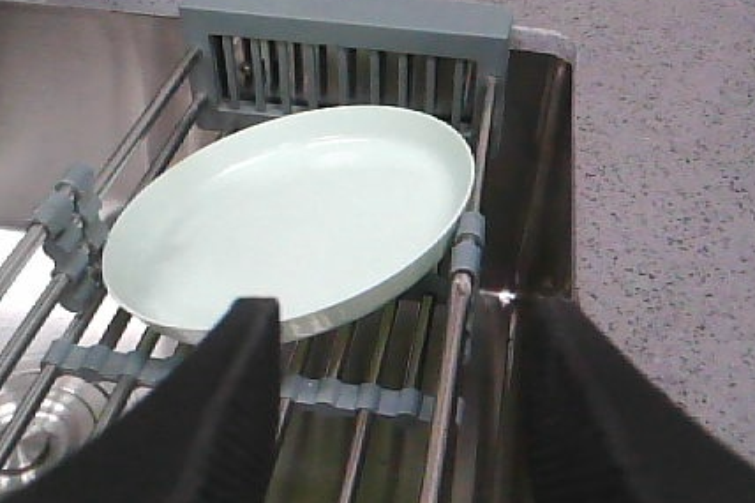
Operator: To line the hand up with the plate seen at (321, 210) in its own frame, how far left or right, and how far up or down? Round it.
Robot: 4 centimetres left, then 13 centimetres down
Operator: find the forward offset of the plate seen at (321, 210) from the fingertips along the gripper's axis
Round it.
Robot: around 30 centimetres
